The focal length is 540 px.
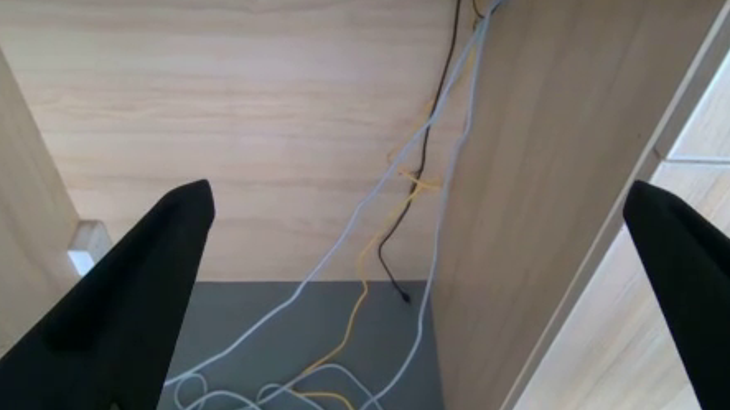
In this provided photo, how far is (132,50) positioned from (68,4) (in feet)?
0.327

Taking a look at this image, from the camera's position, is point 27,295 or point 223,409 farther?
point 223,409

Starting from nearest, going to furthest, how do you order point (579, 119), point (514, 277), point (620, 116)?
1. point (620, 116)
2. point (579, 119)
3. point (514, 277)

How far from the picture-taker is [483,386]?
2.713 ft

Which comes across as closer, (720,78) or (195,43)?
(720,78)

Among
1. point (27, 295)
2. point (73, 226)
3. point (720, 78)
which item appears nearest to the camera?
point (720, 78)

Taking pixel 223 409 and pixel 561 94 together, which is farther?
pixel 223 409

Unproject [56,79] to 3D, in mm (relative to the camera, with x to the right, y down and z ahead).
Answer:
(-484, -197, 904)

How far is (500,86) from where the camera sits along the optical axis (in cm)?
76.4

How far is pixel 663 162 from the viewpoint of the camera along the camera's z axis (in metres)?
0.397

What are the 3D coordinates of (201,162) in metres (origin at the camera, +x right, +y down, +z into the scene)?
(-0.292, -0.075, 1.023)

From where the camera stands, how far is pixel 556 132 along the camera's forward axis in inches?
23.02

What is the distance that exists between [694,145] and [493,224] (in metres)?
0.418

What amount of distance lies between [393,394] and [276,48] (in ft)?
2.265

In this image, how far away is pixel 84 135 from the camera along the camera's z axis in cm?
97.9

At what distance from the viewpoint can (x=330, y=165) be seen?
1029 mm

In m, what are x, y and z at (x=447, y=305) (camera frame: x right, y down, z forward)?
(0.163, 0.197, 1.067)

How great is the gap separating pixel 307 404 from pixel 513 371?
1.720 feet

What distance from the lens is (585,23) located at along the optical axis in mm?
525

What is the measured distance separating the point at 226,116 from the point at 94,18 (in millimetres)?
235

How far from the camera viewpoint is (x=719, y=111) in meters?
0.360

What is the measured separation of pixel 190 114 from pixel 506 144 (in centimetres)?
53.1

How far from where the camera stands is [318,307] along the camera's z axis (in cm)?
122.1
